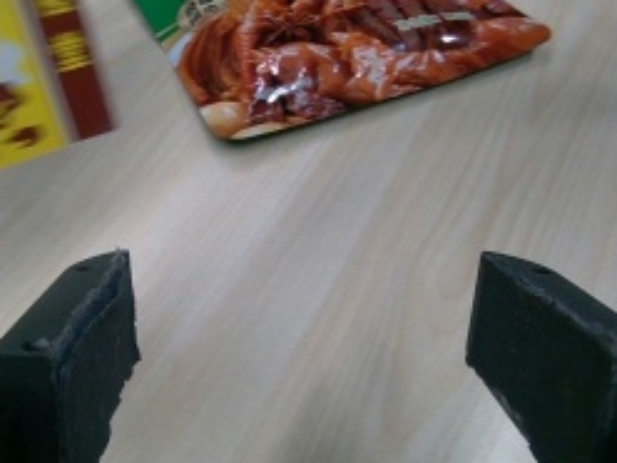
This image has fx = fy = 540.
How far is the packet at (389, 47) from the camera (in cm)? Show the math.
Actual size ~ 16.8 cm
Edges: (162, 47), (536, 47)
Apparent size = 536 - 162 = 374 px
Distance = focal length * actual size / apparent size = 540 * 16.8 / 374 = 24.3 cm
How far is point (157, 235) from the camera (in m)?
0.19
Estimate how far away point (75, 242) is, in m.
0.19
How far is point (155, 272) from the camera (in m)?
0.18
